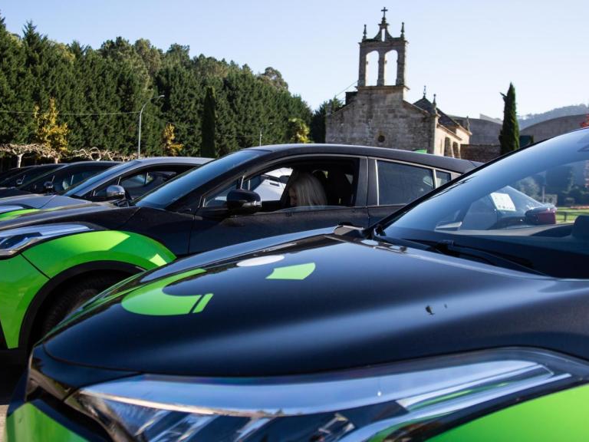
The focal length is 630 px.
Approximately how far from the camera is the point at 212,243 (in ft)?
13.4

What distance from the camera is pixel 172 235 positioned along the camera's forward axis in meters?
4.05

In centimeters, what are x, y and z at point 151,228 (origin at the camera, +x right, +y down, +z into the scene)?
(-92, 5, 406)

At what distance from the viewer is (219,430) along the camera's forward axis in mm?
1074

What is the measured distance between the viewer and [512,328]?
4.00ft

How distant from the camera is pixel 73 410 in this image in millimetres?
1302

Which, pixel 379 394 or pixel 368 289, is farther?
pixel 368 289

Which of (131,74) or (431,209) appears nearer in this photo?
(431,209)

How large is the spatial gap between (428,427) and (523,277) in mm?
602

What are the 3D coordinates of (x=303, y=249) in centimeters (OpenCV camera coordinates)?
(3, 9, 212)

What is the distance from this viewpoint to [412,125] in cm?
5698

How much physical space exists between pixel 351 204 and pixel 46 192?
7159 mm

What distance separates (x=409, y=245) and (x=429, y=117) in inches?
2215

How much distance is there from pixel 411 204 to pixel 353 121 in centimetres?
5630

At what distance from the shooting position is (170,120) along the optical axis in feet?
233

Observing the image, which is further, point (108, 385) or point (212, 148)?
point (212, 148)

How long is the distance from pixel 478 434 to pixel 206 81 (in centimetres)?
7815

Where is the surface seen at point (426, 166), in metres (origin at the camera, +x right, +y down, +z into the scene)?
(1.01, -0.42, 4.84)

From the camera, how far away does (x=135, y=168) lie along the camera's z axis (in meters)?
7.13

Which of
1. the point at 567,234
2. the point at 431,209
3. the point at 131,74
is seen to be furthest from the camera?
the point at 131,74

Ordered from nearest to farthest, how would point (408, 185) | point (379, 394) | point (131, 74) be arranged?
point (379, 394) → point (408, 185) → point (131, 74)

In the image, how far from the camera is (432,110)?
5894cm

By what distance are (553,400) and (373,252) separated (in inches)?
35.8
